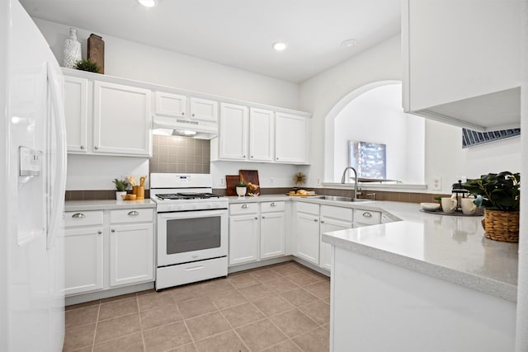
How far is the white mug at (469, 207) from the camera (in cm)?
163.5
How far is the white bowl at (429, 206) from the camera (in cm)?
183.5
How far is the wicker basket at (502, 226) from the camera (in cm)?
97.7
